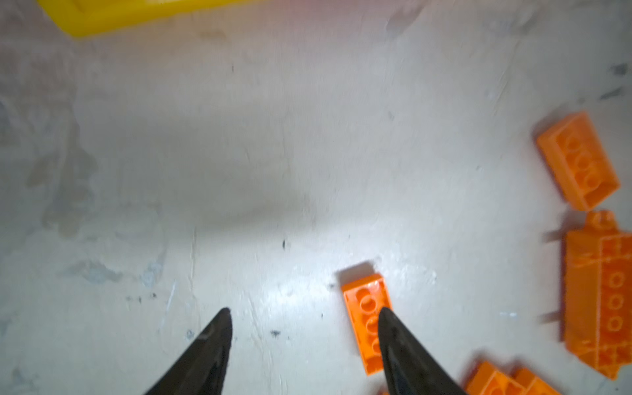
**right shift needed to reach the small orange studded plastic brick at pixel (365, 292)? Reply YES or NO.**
YES.

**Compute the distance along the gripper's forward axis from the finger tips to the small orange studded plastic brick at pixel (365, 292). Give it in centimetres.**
5.2 cm.

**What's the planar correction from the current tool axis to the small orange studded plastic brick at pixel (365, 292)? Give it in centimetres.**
Right 4.7 cm / down 4.8 cm.

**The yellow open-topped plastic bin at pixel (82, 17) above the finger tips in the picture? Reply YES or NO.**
YES.

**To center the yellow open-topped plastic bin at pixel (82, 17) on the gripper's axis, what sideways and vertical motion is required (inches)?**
Left 4.5 in / up 4.4 in.

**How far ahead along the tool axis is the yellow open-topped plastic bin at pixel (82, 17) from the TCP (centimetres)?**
8.1 cm.

